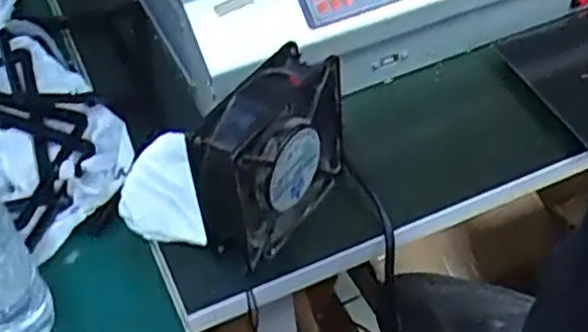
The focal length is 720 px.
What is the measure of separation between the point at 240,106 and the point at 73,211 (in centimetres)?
17.9

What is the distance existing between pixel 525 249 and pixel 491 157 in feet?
1.820

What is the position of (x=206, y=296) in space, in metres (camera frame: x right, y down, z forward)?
(-0.060, 0.089, 0.493)

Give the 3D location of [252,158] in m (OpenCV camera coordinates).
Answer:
(-0.026, -0.005, 0.446)

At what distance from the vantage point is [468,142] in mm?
596

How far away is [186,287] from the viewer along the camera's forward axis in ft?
1.647

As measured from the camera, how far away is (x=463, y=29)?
62.0 cm

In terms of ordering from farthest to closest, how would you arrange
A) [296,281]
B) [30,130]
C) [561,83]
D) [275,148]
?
[561,83] → [30,130] → [296,281] → [275,148]

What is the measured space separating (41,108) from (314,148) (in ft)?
0.775

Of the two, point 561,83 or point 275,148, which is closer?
point 275,148

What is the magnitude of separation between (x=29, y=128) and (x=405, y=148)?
1.018ft

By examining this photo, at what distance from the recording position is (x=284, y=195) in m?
0.488

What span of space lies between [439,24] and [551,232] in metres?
0.581

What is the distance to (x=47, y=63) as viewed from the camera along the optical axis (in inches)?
25.47

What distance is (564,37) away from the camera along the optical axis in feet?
2.231

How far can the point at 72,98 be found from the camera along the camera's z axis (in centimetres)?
58.1

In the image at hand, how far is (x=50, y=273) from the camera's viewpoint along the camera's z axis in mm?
528

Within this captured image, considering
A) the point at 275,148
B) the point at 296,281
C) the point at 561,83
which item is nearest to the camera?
the point at 275,148

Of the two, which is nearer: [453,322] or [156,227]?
[156,227]

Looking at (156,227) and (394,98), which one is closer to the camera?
(156,227)

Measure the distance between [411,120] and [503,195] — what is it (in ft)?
0.370

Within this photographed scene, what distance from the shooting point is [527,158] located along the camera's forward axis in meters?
0.557

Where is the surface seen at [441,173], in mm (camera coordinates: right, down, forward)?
(115, 6, 571)
